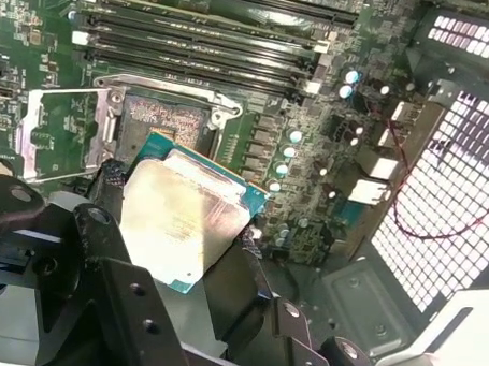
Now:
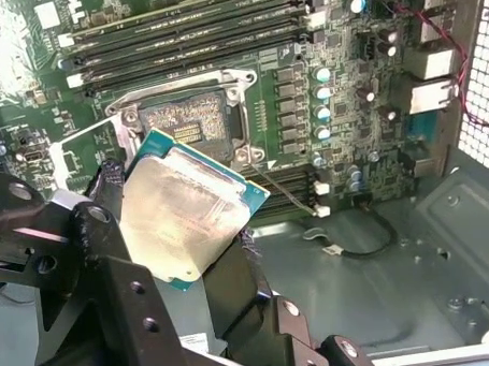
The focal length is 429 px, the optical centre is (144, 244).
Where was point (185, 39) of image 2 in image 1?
[196, 49]
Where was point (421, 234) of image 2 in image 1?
[319, 302]
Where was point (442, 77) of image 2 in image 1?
[382, 180]
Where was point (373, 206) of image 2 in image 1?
[287, 264]
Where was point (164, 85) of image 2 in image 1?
[159, 82]
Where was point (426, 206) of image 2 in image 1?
[331, 279]
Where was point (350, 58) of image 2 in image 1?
[321, 133]
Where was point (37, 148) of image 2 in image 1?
[8, 85]
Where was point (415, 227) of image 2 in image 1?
[316, 294]
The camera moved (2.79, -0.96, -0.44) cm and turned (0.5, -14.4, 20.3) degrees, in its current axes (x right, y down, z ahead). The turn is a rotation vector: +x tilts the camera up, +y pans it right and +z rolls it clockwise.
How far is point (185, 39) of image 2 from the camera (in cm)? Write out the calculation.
Match in image 1: (196, 49)
Lens distortion: small
With the camera's turn undone = (196, 49) rotated by (-0.5, 14.4, -20.3) degrees = (233, 20)
Parallax in x = 233 − 185 = 48 px
Pixels from centre = 233 − 144 = 89 px
Depth = (focal length × move right − pixels from centre × move ahead) ÷ parallax = (429 × 2.79 − 89 × (-0.44)) ÷ 48 = (1196.91 − (-39.16)) ÷ 48 = 1236.07 ÷ 48 = 25.8 cm
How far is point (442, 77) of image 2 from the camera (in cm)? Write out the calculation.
Match in image 1: (382, 180)
Lens distortion: too large to triangulate
Depth ≈ 25.2 cm
